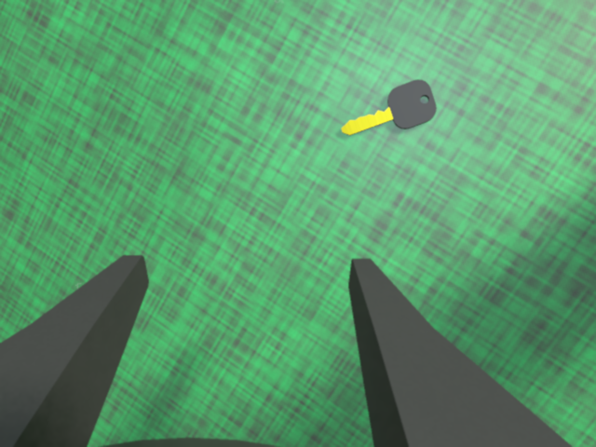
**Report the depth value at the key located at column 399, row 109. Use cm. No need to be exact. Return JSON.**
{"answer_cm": 19}

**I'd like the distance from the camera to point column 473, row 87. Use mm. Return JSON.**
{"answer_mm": 186}

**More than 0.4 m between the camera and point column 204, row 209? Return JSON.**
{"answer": false}

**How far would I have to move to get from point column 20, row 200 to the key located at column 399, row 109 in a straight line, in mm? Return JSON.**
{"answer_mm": 221}

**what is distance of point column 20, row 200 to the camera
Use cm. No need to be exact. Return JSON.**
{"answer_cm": 24}

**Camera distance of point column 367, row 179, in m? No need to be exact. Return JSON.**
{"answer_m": 0.20}

